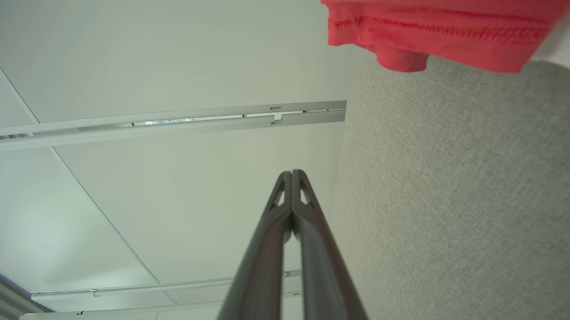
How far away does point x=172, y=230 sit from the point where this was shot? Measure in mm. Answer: It's 1010 mm away.
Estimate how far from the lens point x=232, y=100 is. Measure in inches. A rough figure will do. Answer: Roughly 27 in from the viewpoint.
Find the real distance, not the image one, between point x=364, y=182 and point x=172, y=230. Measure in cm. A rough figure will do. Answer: I'd say 98 cm.
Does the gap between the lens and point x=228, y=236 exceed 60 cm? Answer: yes
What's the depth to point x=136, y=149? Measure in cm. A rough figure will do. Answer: 75 cm.
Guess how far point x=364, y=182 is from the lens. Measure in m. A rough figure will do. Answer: Roughly 0.32 m.
